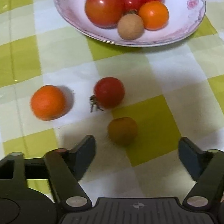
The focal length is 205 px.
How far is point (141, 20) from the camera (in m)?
0.204
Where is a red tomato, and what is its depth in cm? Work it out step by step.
Location: (109, 92)
Endpoints: (104, 77), (114, 107)
Apparent span = √((114 - 104)² + (107 - 77)²) = 32 px
True span ≈ 2.8 cm
Distance = focal length · true span / apparent span = 205 · 2.8 / 32 = 17.9 cm
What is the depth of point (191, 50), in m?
0.237
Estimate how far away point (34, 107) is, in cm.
15.7
